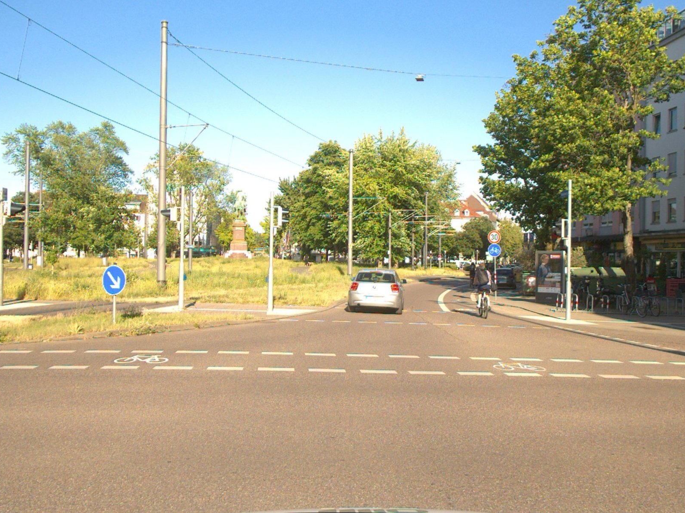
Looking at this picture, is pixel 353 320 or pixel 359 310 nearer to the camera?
pixel 353 320

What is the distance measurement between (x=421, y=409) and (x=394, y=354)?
4.49 meters

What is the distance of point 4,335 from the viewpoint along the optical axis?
12733 mm

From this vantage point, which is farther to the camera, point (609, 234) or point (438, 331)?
point (609, 234)

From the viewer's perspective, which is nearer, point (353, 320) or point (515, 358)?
point (515, 358)

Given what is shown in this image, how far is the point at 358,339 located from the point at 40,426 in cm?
837

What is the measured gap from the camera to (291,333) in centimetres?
1487

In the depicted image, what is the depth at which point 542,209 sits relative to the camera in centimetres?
4072

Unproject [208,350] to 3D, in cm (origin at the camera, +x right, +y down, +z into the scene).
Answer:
(-222, 149, 1145)

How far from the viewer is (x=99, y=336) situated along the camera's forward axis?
1341 cm

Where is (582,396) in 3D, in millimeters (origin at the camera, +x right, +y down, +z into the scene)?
(2833, 1571, 8187)

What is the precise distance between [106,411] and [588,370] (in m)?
7.18

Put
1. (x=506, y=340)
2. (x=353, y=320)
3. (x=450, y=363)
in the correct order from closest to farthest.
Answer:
(x=450, y=363), (x=506, y=340), (x=353, y=320)

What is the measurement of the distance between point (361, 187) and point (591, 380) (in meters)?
68.1

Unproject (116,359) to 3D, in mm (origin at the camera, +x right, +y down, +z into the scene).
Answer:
(-3346, 1456, 10204)

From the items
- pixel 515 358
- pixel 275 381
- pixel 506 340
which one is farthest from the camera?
pixel 506 340

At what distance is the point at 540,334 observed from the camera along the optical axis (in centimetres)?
1678

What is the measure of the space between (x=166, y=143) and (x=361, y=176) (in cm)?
4952

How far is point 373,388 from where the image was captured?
839 cm

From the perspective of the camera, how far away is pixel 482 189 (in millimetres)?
45319

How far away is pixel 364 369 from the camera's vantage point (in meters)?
9.78

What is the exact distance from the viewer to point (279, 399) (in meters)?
7.46

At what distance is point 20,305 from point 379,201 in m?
59.4
